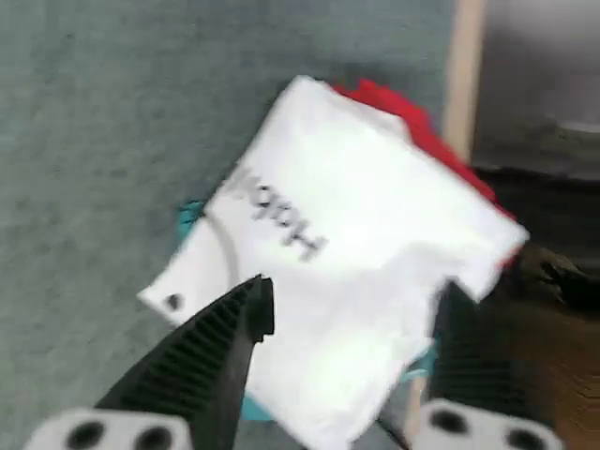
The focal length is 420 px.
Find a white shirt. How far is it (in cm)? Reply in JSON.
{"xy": [356, 254], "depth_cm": 24.2}
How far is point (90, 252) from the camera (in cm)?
31.4
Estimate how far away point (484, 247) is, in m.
0.24
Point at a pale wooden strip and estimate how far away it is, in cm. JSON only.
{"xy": [466, 76], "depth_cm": 28.3}
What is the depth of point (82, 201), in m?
0.31
